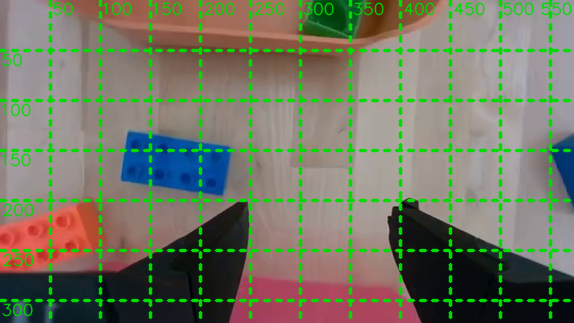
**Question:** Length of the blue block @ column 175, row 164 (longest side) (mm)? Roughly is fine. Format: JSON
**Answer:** {"answer_mm": 64}

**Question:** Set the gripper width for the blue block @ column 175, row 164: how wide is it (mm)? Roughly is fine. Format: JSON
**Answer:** {"answer_mm": 31}

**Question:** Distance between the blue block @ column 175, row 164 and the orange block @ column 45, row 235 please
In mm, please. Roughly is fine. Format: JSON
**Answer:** {"answer_mm": 88}

